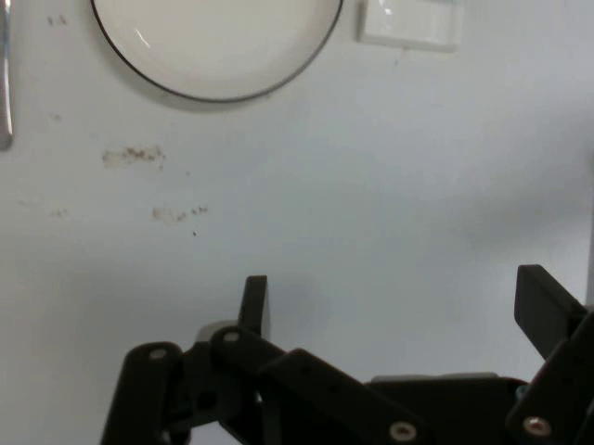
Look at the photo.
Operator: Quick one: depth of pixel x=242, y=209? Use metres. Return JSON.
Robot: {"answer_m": 0.434}
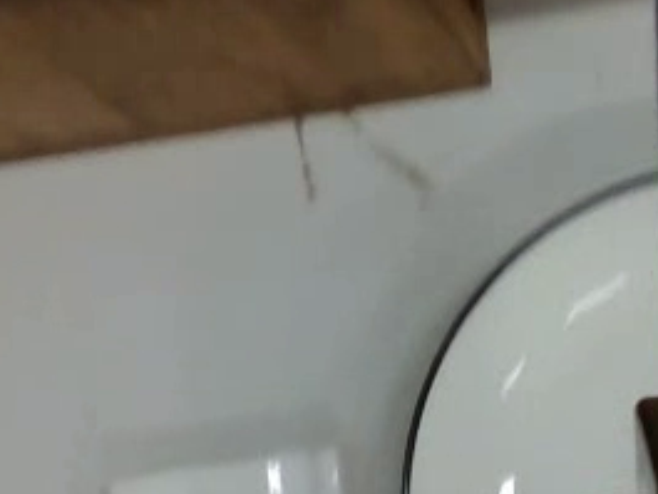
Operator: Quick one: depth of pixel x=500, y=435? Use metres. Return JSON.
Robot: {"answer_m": 0.427}
